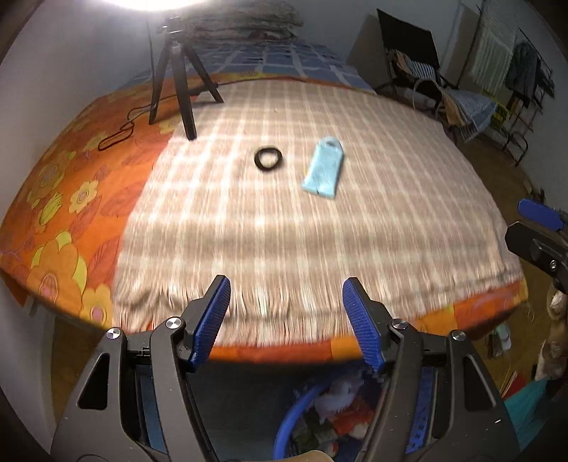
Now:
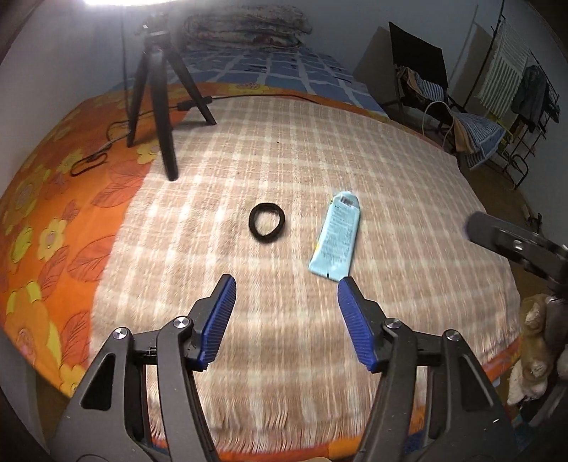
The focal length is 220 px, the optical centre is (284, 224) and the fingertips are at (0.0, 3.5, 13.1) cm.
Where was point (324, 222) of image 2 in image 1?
[313, 158]
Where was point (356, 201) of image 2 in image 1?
[340, 145]
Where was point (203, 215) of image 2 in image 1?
[218, 158]
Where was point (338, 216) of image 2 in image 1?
[324, 154]
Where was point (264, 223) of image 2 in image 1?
[266, 159]
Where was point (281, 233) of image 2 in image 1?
[279, 165]
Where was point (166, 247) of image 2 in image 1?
[189, 179]
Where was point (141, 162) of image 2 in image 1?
[164, 132]
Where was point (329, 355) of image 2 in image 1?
[322, 249]
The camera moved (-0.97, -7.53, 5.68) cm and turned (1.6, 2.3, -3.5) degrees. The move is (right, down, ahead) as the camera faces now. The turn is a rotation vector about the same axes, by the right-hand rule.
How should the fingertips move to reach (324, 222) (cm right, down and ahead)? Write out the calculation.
Same point in image 1: (313, 158)
Lens distortion: too large to triangulate
Estimated depth ≈ 22.3 cm
Right of the camera = (x − centre x) × depth / focal length = (324 − 284) × 22.3 / 220 = 4.1 cm
Down from the camera = (y − centre y) × depth / focal length = (222 − 224) × 22.3 / 220 = -0.2 cm
Offset = (right, down, depth) − fingertips = (4.1, -0.2, 22.3) − (0.0, 3.5, 13.1) = (4.1, -3.7, 9.2) cm
If I closed now, would that point be between the fingertips? no
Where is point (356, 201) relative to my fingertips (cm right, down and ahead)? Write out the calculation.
Same point in image 1: (340, 145)
Lens distortion: too large to triangulate
Estimated depth ≈ 24.0 cm
Right of the camera ≈ 8.3 cm
Down from the camera ≈ -2.7 cm
Offset = (right, down, depth) − fingertips = (8.3, -2.7, 24.0) − (0.0, 3.5, 13.1) = (8.3, -6.2, 10.9) cm
If I closed now, would that point be between the fingertips? no
